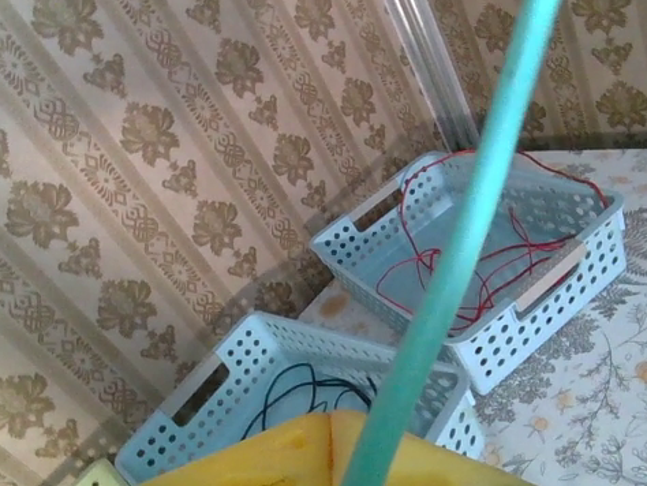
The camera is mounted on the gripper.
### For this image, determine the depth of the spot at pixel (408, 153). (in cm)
Approx. 84.1cm

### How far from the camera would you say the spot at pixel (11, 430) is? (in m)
Approx. 0.529m

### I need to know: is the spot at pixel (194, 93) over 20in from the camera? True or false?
True

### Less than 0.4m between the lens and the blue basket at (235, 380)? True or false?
False

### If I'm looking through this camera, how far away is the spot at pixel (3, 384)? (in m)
Approx. 0.521m

